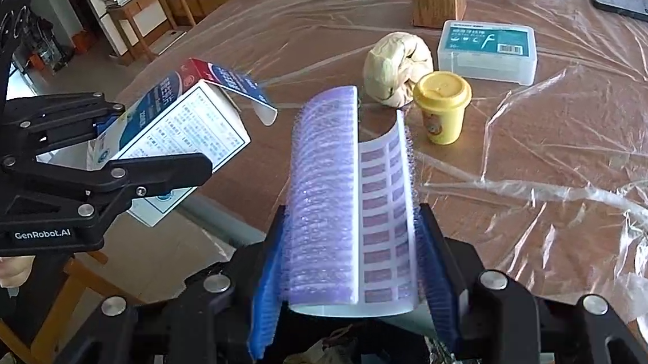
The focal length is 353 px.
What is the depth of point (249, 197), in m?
0.234
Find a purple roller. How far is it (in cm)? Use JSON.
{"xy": [324, 194], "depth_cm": 9.8}
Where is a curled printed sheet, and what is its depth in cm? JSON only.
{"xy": [386, 200], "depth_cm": 10.0}
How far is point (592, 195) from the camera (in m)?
0.179
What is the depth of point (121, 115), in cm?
16.8
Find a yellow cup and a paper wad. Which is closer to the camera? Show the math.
Yellow cup: at (440, 106), depth ≈ 20.4 cm
Paper wad: at (397, 68), depth ≈ 23.6 cm
Compare the depths: 20.4 < 23.6
Answer: yellow cup
